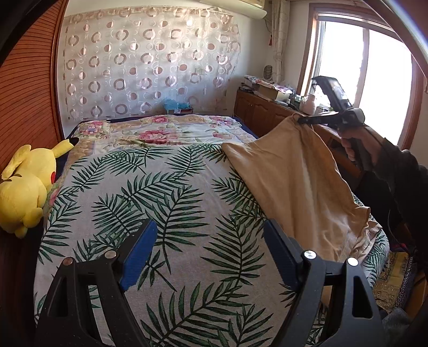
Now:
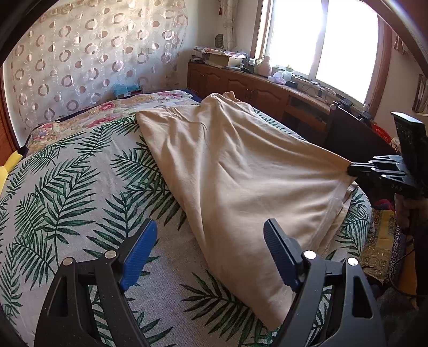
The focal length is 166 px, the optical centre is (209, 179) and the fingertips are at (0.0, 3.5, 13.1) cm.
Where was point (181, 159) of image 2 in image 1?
[275, 193]
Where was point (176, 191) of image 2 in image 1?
[276, 220]
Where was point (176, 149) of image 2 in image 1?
[268, 184]
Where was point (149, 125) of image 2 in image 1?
[239, 158]
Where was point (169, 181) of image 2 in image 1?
[267, 211]
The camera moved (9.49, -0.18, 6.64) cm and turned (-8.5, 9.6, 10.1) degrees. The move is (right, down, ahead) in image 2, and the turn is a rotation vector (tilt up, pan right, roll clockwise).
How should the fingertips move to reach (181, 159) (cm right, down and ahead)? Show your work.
Match in image 1: (275, 193)
Lens distortion: too large to triangulate
Estimated depth ≈ 19.8 cm
Right of the camera = (x - centre x) × depth / focal length = (181 - 209) × 19.8 / 166 = -3.3 cm
Down from the camera = (y - centre y) × depth / focal length = (159 - 179) × 19.8 / 166 = -2.4 cm
Offset = (right, down, depth) - fingertips = (-3.3, -2.4, 19.8) - (0.0, 3.5, 13.1) = (-3.3, -5.9, 6.7) cm
If I closed now, would that point be between the fingertips? no
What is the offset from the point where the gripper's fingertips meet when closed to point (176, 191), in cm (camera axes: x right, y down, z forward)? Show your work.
Match in image 1: (276, 220)
Lens distortion: too large to triangulate
Estimated depth ≈ 17.1 cm
Right of the camera = (x - centre x) × depth / focal length = (176 - 209) × 17.1 / 166 = -3.4 cm
Down from the camera = (y - centre y) × depth / focal length = (191 - 179) × 17.1 / 166 = 1.2 cm
Offset = (right, down, depth) - fingertips = (-3.4, 1.2, 17.1) - (0.0, 3.5, 13.1) = (-3.4, -2.3, 4.0) cm
If I closed now, would that point be between the fingertips? no
